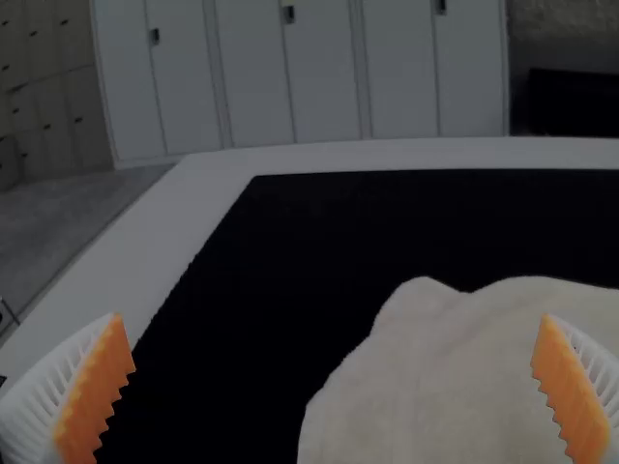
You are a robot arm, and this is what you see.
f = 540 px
Input: distance from camera to point <601, 319>, in m? Round it. Leave out the unit.
Output: 0.4
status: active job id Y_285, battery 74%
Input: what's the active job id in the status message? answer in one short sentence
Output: the active job id is Y_285.
Input: Give the depth of the towel located at <435, 386> relative to the camera. Give it in m. Round it. Leave out the unit.
Output: 0.4
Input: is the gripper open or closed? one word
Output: open
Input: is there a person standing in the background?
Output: no, nobody's in view
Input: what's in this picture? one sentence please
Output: a pale cloth lies on a black surface with a light border, between two white and orange gripper fingers, with a row of light-coloured lockers or cabinets in the background.
Input: Looking at this photo, is point <380, 173> or point <44, 103> farther from where the picture was taken?
Output: point <44, 103>
